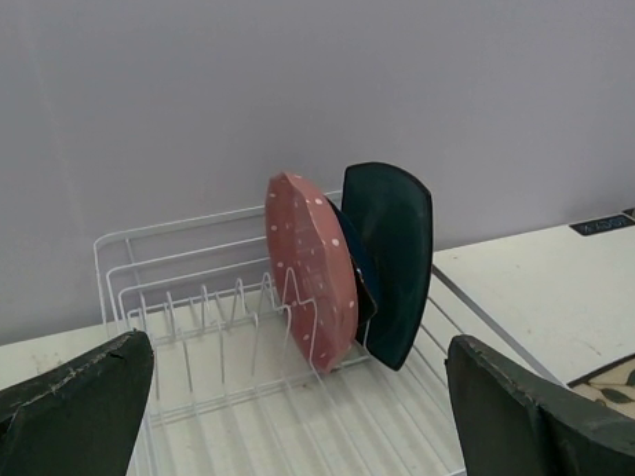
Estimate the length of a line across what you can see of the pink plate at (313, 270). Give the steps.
Physical size: about 17.4 cm
Edge pixels: (291, 174), (334, 365)
Size in the image = sqrt((334 - 291)^2 + (365 - 174)^2) = 196 px
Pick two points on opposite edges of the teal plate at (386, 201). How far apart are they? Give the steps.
Physical size: about 19.2 cm
Edge pixels: (387, 164), (387, 366)
Size in the image = 366 - 164 = 202 px
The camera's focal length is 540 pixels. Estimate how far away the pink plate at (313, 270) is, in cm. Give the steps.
Distance = focal length * physical size / size in the image = 540 * 17.4 / 196 = 47.9 cm
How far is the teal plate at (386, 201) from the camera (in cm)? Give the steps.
Distance = focal length * physical size / size in the image = 540 * 19.2 / 202 = 51.3 cm
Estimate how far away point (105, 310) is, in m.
0.61
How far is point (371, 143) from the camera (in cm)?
62.6
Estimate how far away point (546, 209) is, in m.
0.78
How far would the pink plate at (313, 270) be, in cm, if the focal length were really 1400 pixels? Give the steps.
Distance = focal length * physical size / size in the image = 1400 * 17.4 / 196 = 124.3 cm
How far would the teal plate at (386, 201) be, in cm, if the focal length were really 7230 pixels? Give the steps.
Distance = focal length * physical size / size in the image = 7230 * 19.2 / 202 = 687.2 cm
